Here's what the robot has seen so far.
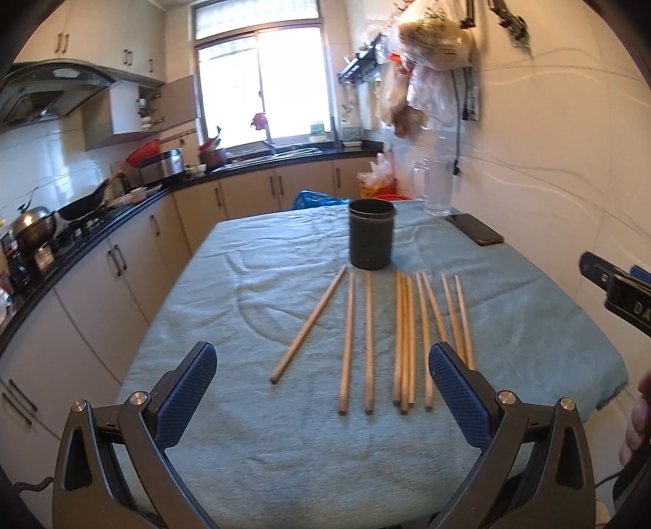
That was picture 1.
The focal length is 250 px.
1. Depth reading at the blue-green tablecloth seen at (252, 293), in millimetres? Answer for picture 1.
Approximately 375 millimetres.
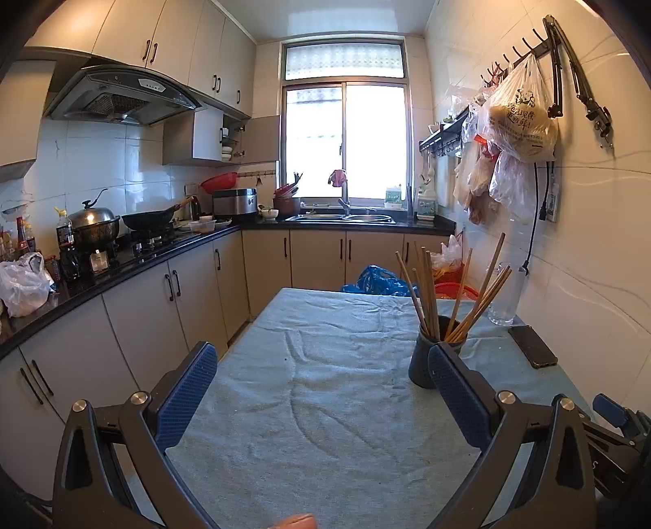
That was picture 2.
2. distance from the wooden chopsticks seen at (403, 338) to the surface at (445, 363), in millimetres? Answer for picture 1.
Approximately 193 millimetres.
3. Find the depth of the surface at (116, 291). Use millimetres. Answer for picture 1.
Approximately 803 millimetres.
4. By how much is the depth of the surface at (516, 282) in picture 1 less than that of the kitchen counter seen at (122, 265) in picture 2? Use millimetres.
417 millimetres.
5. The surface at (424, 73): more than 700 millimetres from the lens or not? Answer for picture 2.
Yep.
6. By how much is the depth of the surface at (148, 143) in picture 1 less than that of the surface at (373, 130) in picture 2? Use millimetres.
457 millimetres.
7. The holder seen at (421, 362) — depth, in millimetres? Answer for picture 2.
Approximately 351 millimetres.
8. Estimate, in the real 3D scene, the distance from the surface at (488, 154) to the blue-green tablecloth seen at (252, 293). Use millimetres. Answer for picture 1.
Approximately 743 millimetres.
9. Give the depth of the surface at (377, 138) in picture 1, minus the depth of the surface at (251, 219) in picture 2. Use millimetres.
-258 millimetres.
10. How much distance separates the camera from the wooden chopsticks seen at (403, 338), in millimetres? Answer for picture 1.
Approximately 272 millimetres.
